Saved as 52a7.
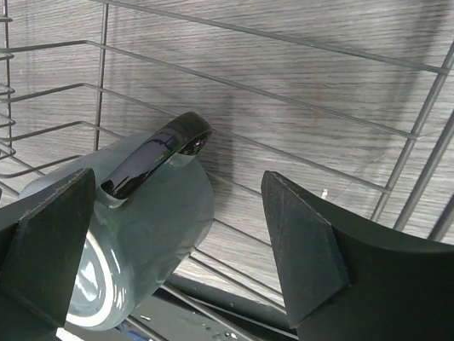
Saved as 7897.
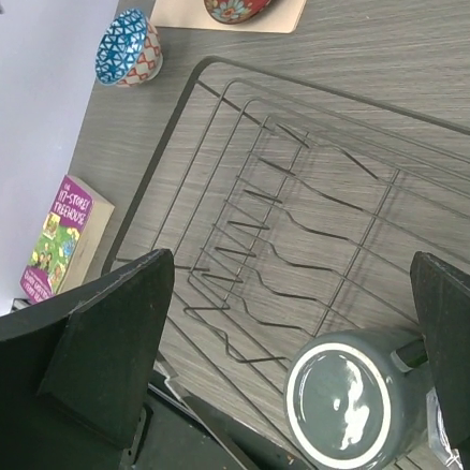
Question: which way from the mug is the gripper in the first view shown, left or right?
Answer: Right.

